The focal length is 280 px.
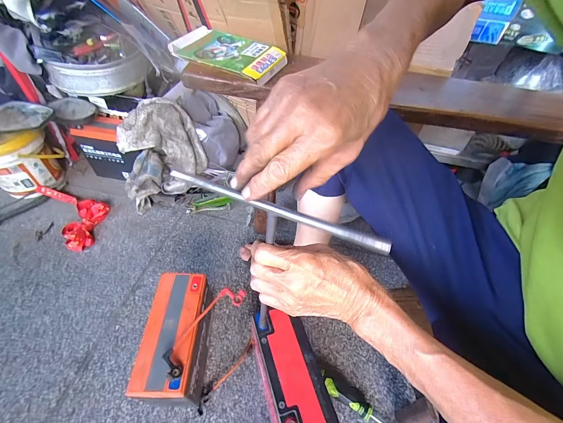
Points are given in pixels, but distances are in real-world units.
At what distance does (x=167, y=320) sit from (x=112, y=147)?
23.06 inches

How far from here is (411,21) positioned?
8.84 inches

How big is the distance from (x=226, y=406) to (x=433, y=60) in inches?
32.64

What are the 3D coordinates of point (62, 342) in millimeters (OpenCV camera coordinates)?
(-448, 268, 562)

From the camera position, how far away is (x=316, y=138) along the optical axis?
18.8 centimetres

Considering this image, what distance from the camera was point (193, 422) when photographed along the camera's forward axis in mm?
491

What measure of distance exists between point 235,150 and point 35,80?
560mm

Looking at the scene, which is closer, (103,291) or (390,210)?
(390,210)

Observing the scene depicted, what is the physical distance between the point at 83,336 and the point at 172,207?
0.369 meters

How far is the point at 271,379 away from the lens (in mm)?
394

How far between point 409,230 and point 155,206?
0.691m

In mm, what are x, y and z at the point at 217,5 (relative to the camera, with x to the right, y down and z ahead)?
(-121, -390, 522)

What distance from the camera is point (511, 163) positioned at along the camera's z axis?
31.93 inches

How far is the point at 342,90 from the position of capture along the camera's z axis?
19.5 centimetres

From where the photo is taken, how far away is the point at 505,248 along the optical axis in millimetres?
376

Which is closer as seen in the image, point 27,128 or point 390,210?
point 390,210

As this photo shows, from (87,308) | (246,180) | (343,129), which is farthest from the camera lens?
(87,308)

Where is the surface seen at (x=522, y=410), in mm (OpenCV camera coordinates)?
(172, 142, 196)

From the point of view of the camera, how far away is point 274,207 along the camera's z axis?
23.6 centimetres

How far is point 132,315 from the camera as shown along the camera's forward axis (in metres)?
0.603

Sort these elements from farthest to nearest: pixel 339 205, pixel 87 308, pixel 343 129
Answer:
pixel 87 308
pixel 339 205
pixel 343 129

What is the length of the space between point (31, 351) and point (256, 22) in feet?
2.571

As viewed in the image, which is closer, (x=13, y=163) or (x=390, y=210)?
(x=390, y=210)
